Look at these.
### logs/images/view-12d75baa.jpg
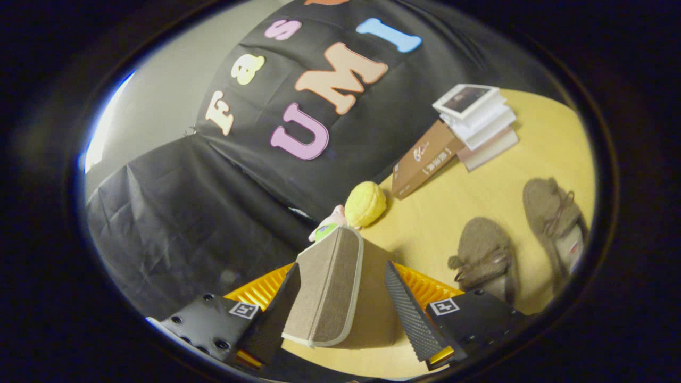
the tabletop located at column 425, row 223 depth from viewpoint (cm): 38.3
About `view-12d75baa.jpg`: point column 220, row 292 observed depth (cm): 48.7
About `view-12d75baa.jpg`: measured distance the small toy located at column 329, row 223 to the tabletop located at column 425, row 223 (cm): 37.3
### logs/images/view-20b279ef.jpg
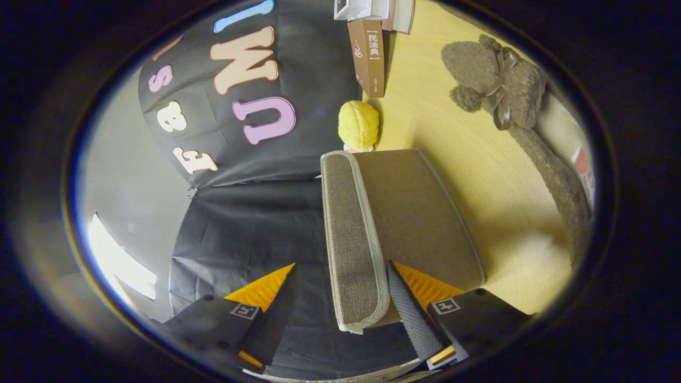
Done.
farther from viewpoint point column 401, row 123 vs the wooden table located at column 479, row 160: point column 401, row 123
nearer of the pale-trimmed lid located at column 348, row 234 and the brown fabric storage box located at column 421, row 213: pale-trimmed lid
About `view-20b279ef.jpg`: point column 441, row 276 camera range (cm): 14.1
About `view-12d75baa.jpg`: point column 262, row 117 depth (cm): 79.0
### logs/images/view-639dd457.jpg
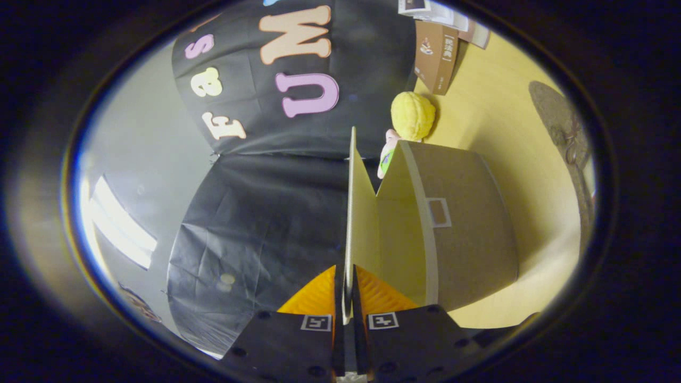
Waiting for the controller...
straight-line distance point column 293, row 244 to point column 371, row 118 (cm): 82.4
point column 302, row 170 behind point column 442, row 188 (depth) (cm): 82.8
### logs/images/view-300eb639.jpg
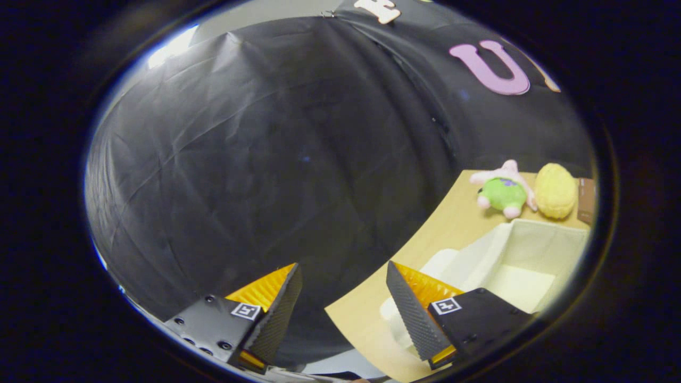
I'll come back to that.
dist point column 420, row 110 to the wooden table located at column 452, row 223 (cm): 55.6
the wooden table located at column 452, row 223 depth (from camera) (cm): 46.4
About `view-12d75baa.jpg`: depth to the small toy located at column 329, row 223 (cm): 65.4
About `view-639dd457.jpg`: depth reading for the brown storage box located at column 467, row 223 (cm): 16.1
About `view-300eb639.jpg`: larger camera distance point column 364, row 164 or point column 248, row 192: point column 364, row 164
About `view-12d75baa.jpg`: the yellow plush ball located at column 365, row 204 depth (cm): 54.3
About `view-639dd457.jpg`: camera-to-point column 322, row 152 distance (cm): 107.9
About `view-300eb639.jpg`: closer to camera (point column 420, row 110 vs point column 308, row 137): point column 308, row 137
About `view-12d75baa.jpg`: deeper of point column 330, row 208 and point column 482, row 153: point column 330, row 208
